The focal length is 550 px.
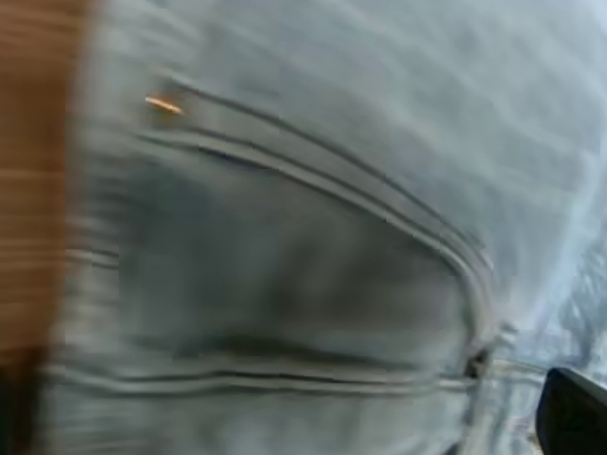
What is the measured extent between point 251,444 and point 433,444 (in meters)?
0.071

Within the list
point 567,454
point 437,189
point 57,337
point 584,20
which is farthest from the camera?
point 584,20

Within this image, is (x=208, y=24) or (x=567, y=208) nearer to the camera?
(x=208, y=24)

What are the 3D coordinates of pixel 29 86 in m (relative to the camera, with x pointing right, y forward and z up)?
(-0.053, 0.100, 0.027)

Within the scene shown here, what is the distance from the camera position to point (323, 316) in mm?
150

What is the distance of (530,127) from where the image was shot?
7.25 inches

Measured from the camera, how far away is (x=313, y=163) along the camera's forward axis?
139 mm

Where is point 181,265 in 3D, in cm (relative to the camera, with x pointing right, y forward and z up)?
(-2.8, 12.4, -0.9)

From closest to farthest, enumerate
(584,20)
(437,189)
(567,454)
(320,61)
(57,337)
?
(567,454)
(57,337)
(320,61)
(437,189)
(584,20)

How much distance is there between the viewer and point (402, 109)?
15.2 centimetres

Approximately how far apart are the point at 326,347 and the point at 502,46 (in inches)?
4.23

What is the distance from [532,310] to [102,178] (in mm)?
160

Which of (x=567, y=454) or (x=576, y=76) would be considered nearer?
(x=567, y=454)

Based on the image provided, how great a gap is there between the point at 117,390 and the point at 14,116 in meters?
0.063

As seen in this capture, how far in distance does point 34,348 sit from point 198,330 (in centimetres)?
3.6

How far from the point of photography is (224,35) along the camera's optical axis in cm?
12.0

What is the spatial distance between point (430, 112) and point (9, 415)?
128mm

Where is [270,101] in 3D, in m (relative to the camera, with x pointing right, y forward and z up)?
(-0.008, 0.129, 0.030)

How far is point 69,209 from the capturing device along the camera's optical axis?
4.27 inches

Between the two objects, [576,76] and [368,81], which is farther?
[576,76]

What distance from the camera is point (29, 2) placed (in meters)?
0.098

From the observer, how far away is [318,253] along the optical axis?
14.5 centimetres

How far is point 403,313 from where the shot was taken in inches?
6.54
